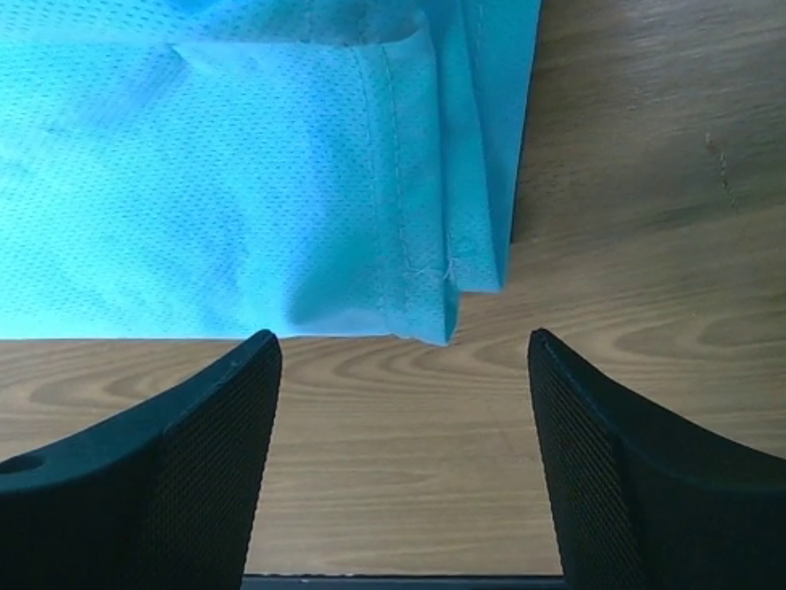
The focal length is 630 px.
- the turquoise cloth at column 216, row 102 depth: 13 centimeters
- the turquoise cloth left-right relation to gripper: left
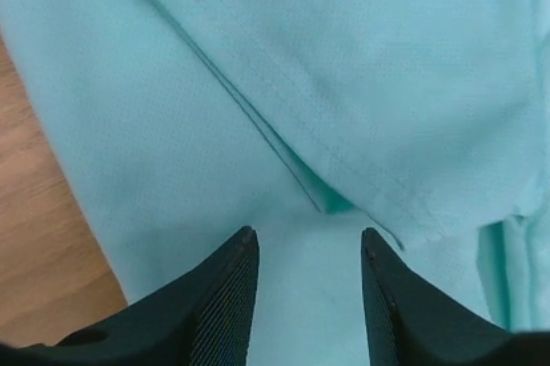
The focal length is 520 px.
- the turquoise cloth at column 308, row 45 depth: 17 centimeters
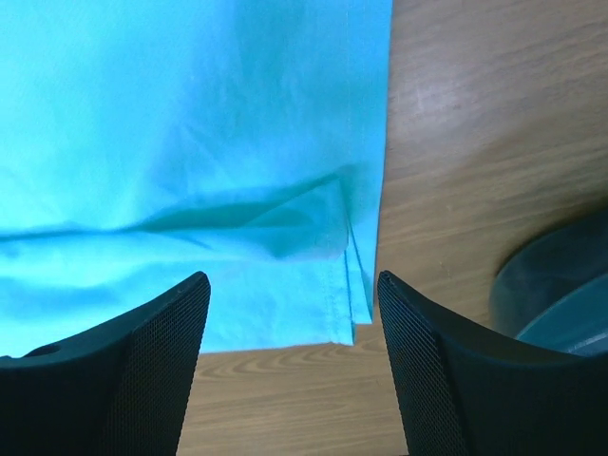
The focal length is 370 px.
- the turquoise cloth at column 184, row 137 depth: 18 centimeters
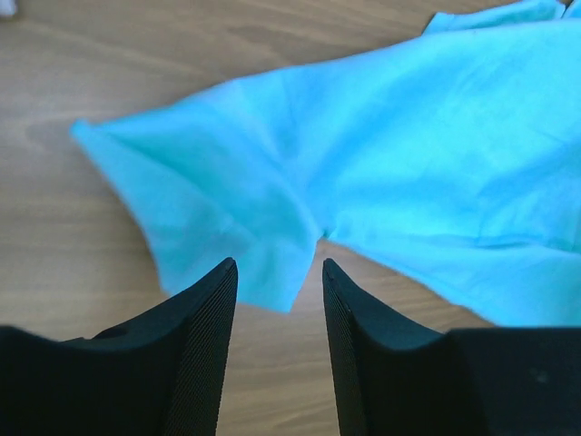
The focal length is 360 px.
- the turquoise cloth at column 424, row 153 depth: 26 centimeters
